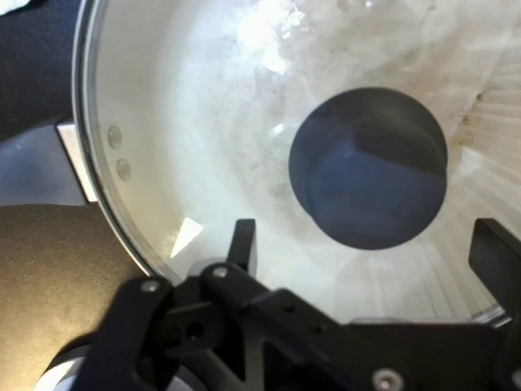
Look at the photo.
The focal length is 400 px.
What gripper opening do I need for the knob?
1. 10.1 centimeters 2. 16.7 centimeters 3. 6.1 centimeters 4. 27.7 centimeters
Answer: 3
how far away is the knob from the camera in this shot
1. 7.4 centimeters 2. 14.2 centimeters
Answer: 2
